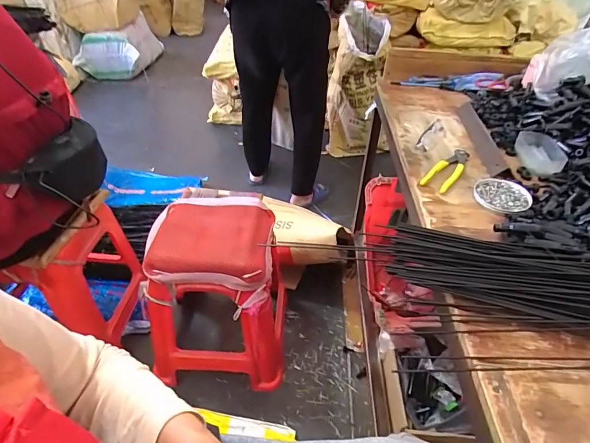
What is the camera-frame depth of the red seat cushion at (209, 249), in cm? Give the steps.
Edge pixels: (144, 252), (271, 252)
Actual span across the view ~ 33.7 cm
Span in pixels = 271 - 144 = 127 px
Focal length ~ 380 px
Distance = focal length * actual span / span in pixels = 380 * 33.7 / 127 = 100.8 cm
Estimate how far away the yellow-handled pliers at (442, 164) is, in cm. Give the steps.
Edge pixels: (459, 149), (424, 186)
Actual span across the view ~ 9.6 cm
Span in pixels = sqrt((459 - 424)**2 + (186 - 149)**2) = 51 px
Distance = focal length * actual span / span in pixels = 380 * 9.6 / 51 = 71.5 cm
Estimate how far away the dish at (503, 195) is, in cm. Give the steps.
Edge pixels: (473, 191), (532, 201)
Actual span across the view ~ 10.5 cm
Span in pixels = sqrt((532 - 473)**2 + (201 - 191)**2) = 60 px
Distance = focal length * actual span / span in pixels = 380 * 10.5 / 60 = 66.5 cm
